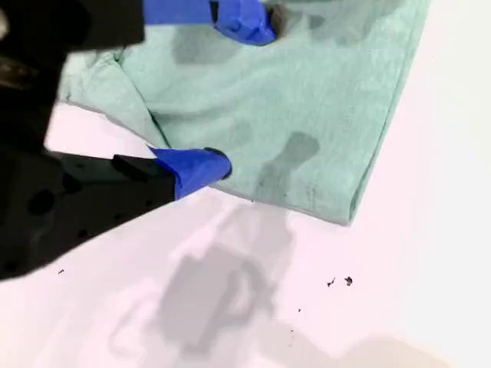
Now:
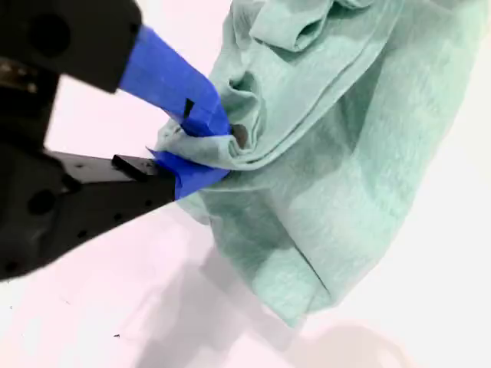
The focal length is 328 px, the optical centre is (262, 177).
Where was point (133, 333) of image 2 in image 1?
[54, 306]
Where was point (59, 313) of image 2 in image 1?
out of view
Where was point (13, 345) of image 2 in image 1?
out of view
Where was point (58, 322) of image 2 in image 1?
out of view
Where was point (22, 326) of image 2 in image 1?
out of view
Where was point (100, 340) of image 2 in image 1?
[22, 331]
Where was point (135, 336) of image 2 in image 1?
[55, 308]
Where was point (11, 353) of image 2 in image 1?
out of view
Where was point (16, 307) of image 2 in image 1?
out of view
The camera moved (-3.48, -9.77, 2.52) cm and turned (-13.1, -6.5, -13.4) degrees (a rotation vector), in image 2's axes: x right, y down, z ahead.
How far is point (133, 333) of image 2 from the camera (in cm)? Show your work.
Same point in image 1: (54, 306)
Lens distortion: too large to triangulate
Estimated depth ≈ 20.8 cm
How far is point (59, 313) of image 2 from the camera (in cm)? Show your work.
Same point in image 1: out of view, so can't triangulate
Estimated depth ≈ 24.5 cm
